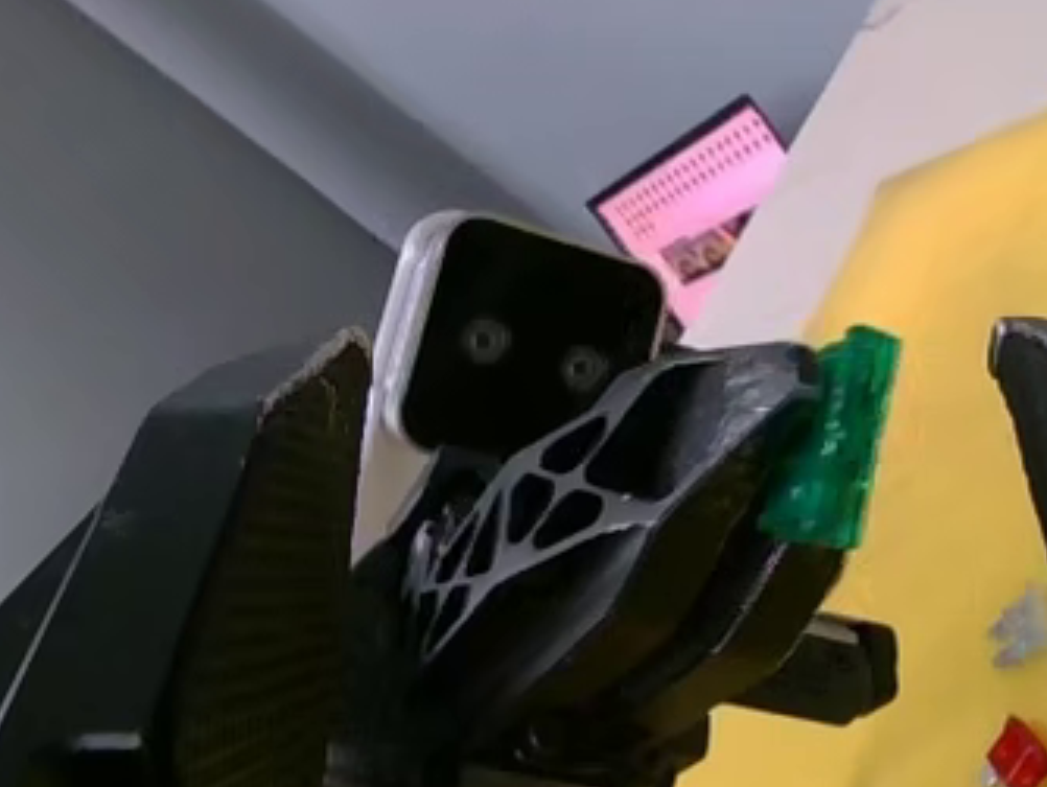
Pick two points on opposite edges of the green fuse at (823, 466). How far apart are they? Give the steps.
True span ≈ 1.9 cm
Opposite edges: (807, 543), (855, 326)
Apparent span = √((855 − 807)² + (543 − 326)²) = 222 px
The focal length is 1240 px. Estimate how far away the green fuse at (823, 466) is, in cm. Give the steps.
Distance = focal length × true span ÷ apparent span = 1240 × 1.9 ÷ 222 = 10.6 cm
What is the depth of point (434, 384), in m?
0.204
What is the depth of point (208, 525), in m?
0.068
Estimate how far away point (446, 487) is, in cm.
18.8
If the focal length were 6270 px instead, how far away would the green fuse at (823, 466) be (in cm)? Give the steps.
Distance = focal length × true span ÷ apparent span = 6270 × 1.9 ÷ 222 = 53.7 cm
